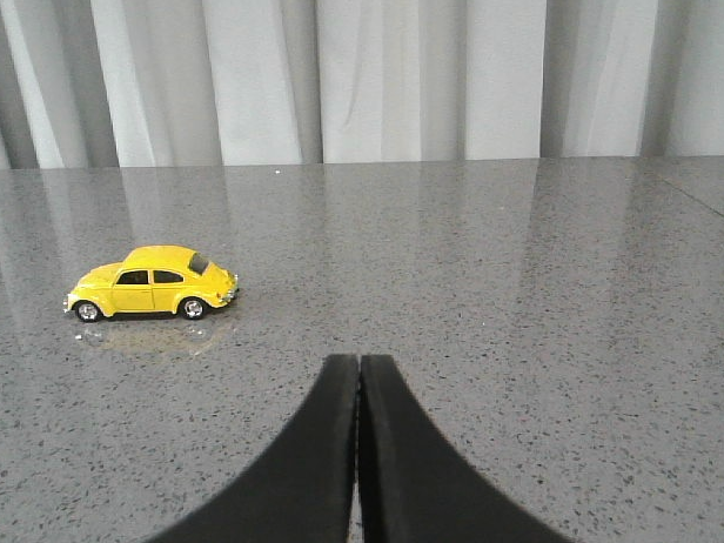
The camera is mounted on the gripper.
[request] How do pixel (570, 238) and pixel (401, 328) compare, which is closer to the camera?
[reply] pixel (401, 328)
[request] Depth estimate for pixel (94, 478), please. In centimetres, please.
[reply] 26.2
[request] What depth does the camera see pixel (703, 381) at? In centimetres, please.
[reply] 31.8
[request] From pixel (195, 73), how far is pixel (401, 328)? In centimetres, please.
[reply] 50.6
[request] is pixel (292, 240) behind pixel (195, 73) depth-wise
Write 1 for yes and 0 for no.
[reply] 0
